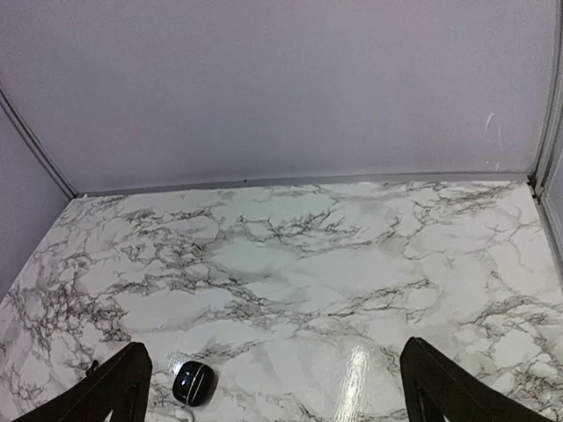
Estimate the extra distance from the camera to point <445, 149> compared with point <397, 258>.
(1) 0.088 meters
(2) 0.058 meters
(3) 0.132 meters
2

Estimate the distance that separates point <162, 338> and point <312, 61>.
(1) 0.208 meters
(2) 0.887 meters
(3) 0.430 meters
3

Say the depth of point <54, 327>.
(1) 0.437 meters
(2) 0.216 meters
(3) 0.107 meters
1

